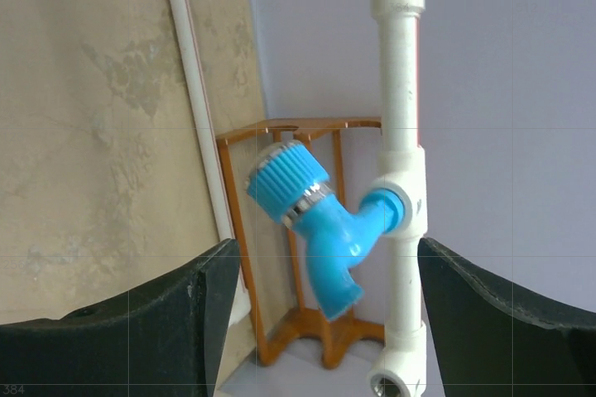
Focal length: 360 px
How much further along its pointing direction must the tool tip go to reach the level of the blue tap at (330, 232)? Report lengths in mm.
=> Approx. 11mm.
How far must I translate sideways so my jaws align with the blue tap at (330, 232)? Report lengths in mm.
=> Right: 1mm.
